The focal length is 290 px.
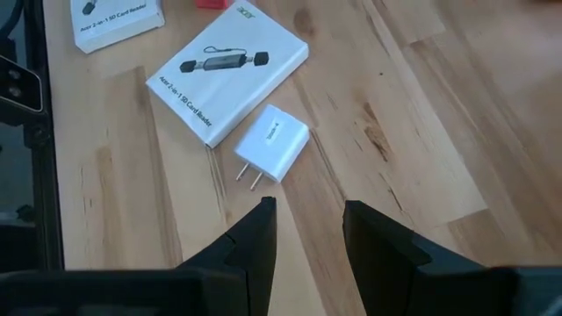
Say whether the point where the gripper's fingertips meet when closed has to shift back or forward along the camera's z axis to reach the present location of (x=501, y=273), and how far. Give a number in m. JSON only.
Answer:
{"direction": "back", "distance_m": 0.072}

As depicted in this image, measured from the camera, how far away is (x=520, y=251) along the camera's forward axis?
0.188 m

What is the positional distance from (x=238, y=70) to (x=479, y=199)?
0.680ft

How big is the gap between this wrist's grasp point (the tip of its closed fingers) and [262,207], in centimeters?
2.4

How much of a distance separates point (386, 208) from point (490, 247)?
0.234 ft

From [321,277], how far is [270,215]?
0.132 meters

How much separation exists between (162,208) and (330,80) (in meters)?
0.173

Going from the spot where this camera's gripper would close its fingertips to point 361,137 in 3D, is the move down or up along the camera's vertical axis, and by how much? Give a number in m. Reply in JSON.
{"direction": "up", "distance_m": 0.036}

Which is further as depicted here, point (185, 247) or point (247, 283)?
point (185, 247)

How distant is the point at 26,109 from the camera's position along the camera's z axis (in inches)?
9.41

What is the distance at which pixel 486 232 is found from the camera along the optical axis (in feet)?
0.637

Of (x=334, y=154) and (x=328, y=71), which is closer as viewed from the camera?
(x=334, y=154)

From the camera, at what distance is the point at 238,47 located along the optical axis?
0.242 meters

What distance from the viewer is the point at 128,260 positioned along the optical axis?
0.712 ft

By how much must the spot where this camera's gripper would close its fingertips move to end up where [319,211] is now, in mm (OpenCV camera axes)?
(13, 20, 102)

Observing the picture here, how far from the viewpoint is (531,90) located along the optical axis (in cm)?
21.8

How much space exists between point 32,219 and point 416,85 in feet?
1.103

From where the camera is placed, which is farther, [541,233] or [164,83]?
[164,83]

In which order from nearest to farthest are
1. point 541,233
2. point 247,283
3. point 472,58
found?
point 247,283
point 541,233
point 472,58

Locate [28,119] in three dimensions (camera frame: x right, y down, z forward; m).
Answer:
(-0.225, -0.035, 0.246)

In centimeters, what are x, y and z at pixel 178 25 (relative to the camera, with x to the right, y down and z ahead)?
(-10.6, -13.0, 27.6)

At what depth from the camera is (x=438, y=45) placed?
0.238 meters

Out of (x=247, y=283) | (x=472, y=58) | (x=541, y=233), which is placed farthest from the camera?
(x=472, y=58)

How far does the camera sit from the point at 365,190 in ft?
0.694

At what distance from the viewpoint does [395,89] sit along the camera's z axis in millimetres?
231

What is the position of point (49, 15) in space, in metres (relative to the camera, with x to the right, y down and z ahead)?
(-0.253, -0.153, 0.300)

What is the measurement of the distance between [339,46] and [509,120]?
0.478 feet
